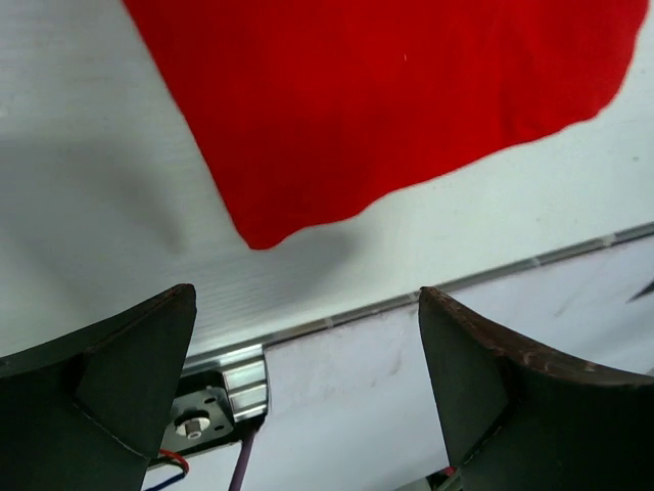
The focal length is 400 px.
Pixel column 51, row 70 — depth? -> 95 millimetres
What's the range from the camera to pixel column 67, row 173? -> 114 millimetres
How far into the scene is pixel column 112, row 100, counting from the camera? -> 105 millimetres
Could you estimate how far pixel column 91, row 34 is from the camera? -> 93 millimetres
How far is pixel column 314, row 391 from me, looking through this camera? -> 273 millimetres
